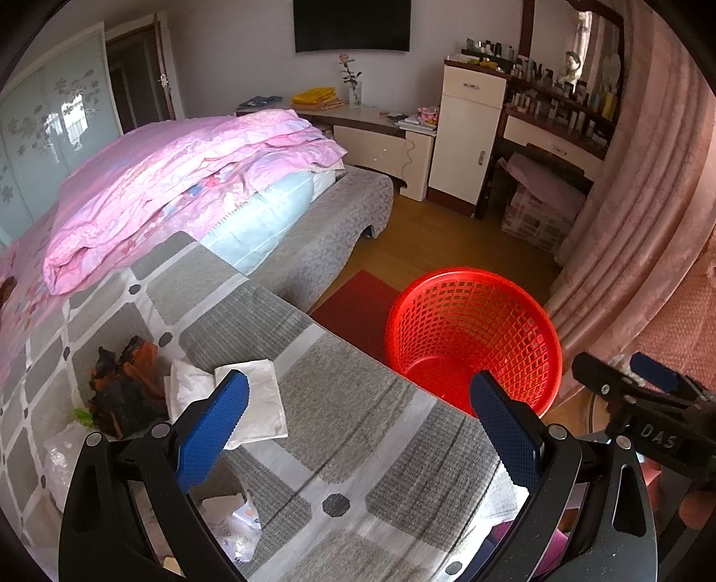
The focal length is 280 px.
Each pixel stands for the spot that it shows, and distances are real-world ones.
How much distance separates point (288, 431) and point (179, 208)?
2.254 ft

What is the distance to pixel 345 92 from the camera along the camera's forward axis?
1.528 m

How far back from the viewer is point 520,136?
879 mm

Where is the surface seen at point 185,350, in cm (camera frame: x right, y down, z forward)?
(-14.8, 4.4, 20.1)

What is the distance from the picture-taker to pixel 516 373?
324 mm

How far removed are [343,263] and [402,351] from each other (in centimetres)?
66.9

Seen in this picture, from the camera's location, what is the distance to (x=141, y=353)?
0.164 m

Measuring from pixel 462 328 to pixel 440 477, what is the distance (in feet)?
0.904

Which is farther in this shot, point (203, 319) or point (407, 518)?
point (203, 319)

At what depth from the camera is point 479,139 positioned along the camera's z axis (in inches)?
40.13

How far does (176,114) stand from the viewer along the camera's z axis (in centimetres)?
267.9

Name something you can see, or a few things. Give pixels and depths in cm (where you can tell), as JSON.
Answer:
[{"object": "red mat", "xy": [358, 305], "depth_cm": 52.3}, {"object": "white cabinet", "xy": [466, 134], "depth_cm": 103.8}, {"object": "crumpled white tissue", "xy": [188, 392], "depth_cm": 14.7}, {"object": "empty red mesh basket", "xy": [475, 331]}, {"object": "pink quilt", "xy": [179, 179], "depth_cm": 60.4}, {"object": "dark orange-black wrapper", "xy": [125, 381], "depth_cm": 13.7}]

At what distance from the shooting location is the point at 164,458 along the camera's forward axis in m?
0.051

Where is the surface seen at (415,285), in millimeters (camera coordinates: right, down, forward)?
(66, -15, 310)

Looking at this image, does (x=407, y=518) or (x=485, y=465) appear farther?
(x=485, y=465)

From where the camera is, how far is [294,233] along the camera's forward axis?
810mm

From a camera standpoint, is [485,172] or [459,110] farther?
[485,172]

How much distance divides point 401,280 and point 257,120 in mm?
788
